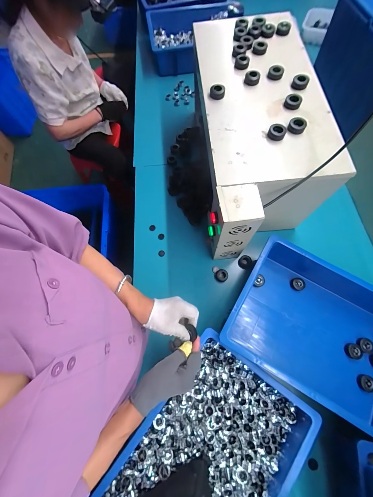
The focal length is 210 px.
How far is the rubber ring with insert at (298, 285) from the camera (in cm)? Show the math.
Endpoints: (289, 284), (305, 284)
Physical size ≈ 4.7 cm
Size in the image = 305 - 289 = 16 px
Distance from the camera = focal length * physical size / size in the image = 210 * 4.7 / 16 = 61.7 cm
